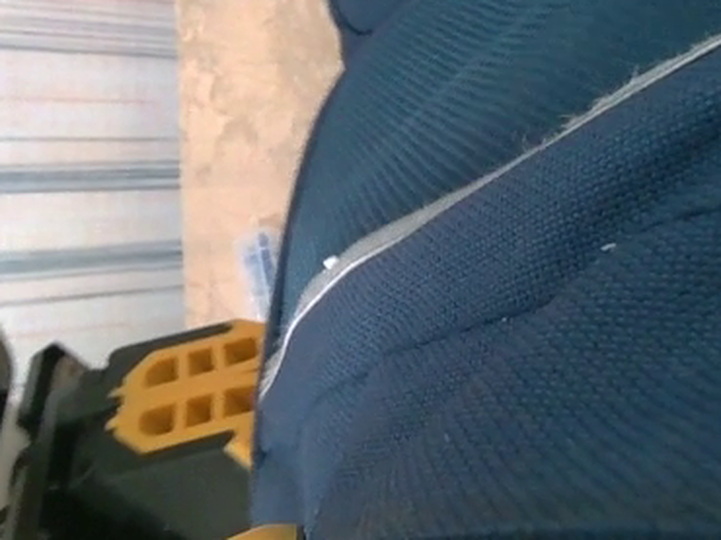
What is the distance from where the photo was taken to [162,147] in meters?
0.691

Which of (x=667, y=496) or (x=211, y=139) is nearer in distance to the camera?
(x=667, y=496)

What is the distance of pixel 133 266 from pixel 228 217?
17.0 centimetres

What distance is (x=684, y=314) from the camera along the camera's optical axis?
0.218 feet

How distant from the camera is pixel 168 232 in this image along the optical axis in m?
0.707

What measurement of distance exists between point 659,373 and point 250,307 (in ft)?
1.579

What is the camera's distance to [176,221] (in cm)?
71.1

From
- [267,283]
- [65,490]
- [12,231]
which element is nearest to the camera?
[65,490]

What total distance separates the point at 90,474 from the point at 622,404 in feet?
0.547

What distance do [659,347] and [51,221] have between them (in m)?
0.651

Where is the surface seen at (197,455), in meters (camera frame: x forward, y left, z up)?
(0.192, 0.041, -0.047)

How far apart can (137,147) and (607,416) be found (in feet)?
2.179

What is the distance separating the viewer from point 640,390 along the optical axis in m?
0.063

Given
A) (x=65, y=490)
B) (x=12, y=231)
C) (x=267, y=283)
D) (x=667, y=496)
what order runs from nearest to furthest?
1. (x=667, y=496)
2. (x=65, y=490)
3. (x=267, y=283)
4. (x=12, y=231)

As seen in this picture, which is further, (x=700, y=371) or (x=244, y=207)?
(x=244, y=207)

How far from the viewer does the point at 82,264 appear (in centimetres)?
66.7

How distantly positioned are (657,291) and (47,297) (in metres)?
0.658

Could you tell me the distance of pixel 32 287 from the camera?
646 millimetres

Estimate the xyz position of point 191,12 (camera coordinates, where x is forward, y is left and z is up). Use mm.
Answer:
(592, 131, 199)

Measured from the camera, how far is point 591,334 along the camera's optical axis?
0.070m

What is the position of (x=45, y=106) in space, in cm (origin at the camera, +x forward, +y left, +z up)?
(63.0, 26.3, 13.7)

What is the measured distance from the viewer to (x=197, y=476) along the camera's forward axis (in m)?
0.196

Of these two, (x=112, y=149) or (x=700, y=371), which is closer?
(x=700, y=371)
